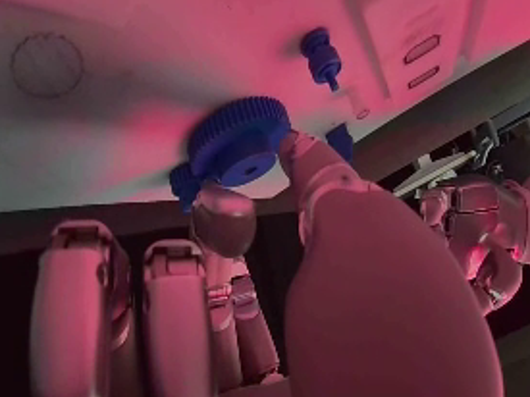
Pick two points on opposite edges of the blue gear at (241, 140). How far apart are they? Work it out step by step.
True size ≈ 5.7 cm
Endpoints: (192, 174), (285, 112)
Size in pixels = sqrt((285 - 192)^2 + (174 - 112)^2) = 112 px
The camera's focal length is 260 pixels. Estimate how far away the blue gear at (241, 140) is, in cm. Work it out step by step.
Distance from the camera = focal length * true size / size in pixels = 260 * 5.7 / 112 = 13.2 cm
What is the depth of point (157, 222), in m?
0.241
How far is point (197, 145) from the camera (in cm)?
12.3
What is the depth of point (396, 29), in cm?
9.9
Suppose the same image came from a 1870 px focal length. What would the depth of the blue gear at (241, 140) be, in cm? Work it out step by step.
Distance from the camera = focal length * true size / size in pixels = 1870 * 5.7 / 112 = 95.2 cm
